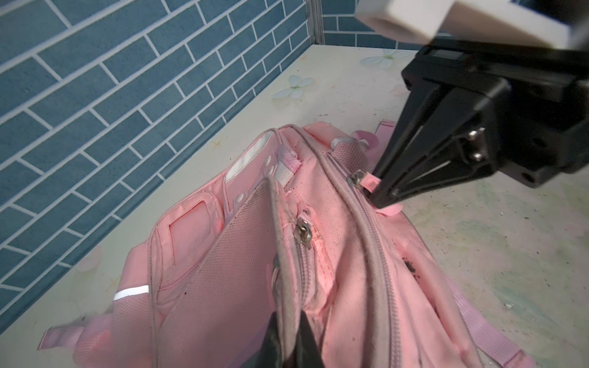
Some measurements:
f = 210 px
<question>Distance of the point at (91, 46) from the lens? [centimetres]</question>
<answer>33.6</answer>
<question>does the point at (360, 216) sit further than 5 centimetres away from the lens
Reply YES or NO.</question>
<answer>YES</answer>
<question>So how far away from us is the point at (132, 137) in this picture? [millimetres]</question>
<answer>427</answer>
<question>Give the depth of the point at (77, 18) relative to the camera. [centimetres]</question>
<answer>31.5</answer>
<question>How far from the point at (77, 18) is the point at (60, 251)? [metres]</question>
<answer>0.391</answer>
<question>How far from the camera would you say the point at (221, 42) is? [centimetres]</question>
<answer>48.3</answer>
